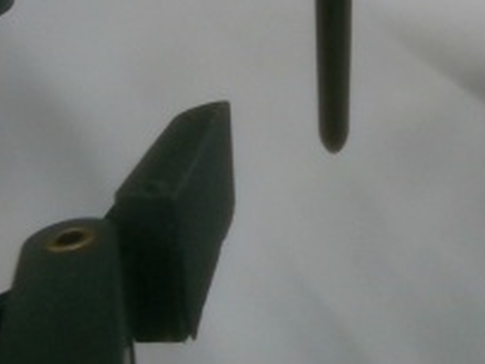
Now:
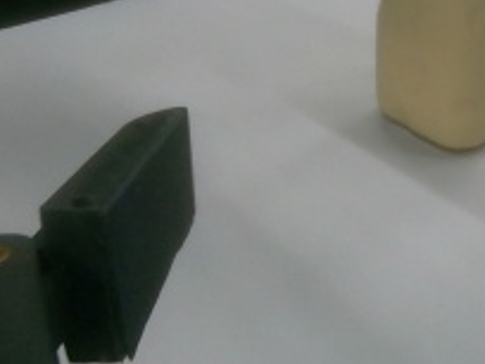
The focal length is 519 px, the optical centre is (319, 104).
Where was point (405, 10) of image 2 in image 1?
out of view
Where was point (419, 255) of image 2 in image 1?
out of view
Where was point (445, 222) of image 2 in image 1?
out of view
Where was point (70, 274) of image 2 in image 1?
on the gripper
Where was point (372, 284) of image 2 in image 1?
out of view
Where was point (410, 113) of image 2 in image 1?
out of view
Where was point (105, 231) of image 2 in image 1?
on the gripper
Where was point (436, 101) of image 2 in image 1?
out of view
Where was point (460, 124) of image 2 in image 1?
out of view
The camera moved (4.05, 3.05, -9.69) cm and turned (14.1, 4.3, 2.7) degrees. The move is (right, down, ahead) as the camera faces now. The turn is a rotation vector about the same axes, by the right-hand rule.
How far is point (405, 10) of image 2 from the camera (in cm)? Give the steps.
Match in image 1: out of view, so can't triangulate
Estimated depth ≈ 29.7 cm
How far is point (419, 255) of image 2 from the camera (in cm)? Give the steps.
Match in image 1: out of view, so can't triangulate
Estimated depth ≈ 25.9 cm
